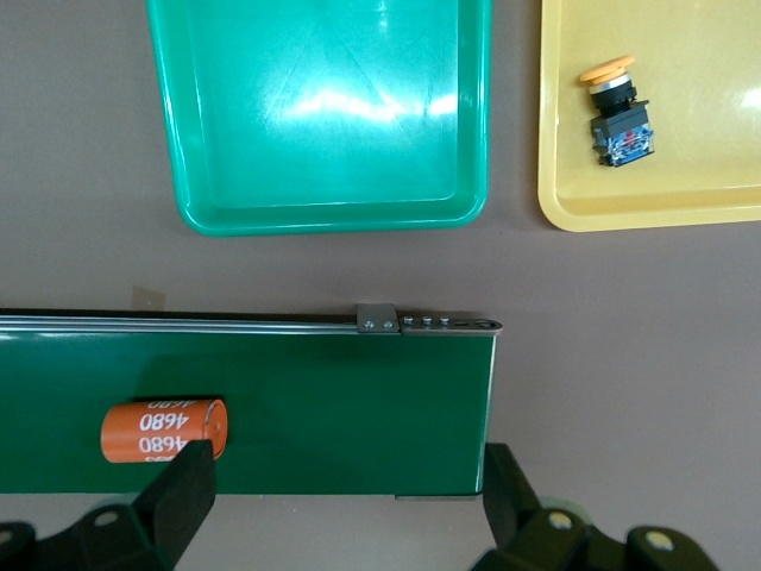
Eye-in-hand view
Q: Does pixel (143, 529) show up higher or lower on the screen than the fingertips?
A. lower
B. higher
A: A
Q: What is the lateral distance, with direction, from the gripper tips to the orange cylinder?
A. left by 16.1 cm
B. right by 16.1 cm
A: A
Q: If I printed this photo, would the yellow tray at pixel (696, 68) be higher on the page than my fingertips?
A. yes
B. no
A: A
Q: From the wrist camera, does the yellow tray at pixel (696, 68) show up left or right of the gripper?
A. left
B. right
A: B
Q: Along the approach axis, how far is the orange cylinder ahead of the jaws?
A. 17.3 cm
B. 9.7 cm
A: A
